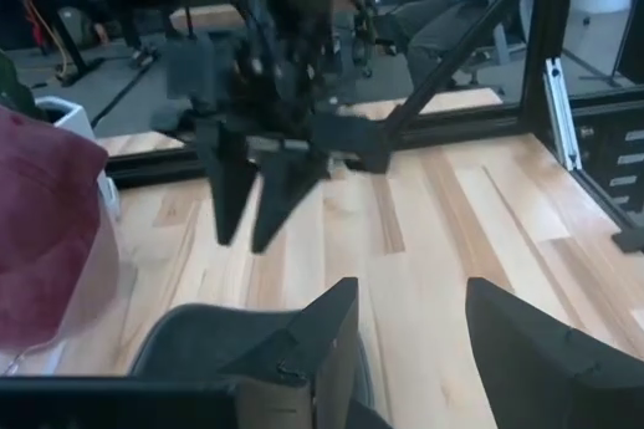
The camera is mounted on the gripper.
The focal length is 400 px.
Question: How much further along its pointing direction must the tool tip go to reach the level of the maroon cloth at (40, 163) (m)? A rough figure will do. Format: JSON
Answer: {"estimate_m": 0.23}

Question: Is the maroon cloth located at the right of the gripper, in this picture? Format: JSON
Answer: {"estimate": false}

